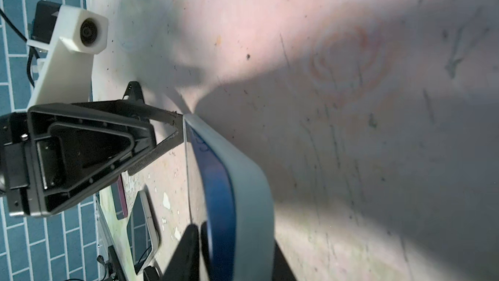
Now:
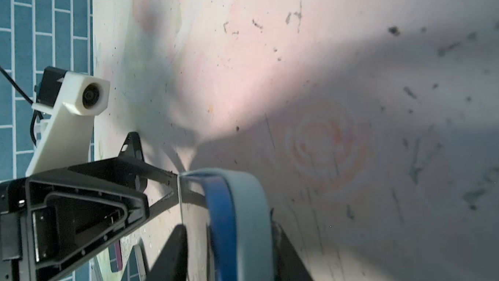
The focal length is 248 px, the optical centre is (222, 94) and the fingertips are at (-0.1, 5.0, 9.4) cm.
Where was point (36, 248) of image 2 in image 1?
[43, 177]
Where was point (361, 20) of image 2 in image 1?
out of view
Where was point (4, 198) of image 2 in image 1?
[6, 129]
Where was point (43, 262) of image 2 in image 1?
[51, 189]
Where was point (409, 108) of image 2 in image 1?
out of view
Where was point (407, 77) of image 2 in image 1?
out of view
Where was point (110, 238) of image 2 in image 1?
[117, 167]
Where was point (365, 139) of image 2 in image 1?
[396, 40]
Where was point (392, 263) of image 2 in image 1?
[417, 164]
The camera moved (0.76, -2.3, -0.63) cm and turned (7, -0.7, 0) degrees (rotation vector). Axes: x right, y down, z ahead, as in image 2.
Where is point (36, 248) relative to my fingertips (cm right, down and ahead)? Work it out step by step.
Match in image 1: (43, 177)
Lens distortion: small, but non-square pixels can throw off triangulation
Estimated depth: about 13.4 cm
Right of the camera: about -10.2 cm
Down from the camera: about 7.8 cm
From the fingertips = (right, down, depth) - fingertips = (-10.2, 7.8, 13.4) - (-0.1, 5.0, 9.4) = (-10.1, 2.8, 4.0) cm
Would closing now pinch that exact spot? no
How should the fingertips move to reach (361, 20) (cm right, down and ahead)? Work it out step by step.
Match in image 1: out of view, so can't triangulate
Estimated depth: about 9.4 cm
Right of the camera: about 5.2 cm
Down from the camera: about -2.6 cm
From the fingertips = (right, down, depth) - fingertips = (5.2, -2.6, 9.4) - (-0.1, 5.0, 9.4) = (5.3, -7.6, 0.0) cm
Would closing now pinch that exact spot? no
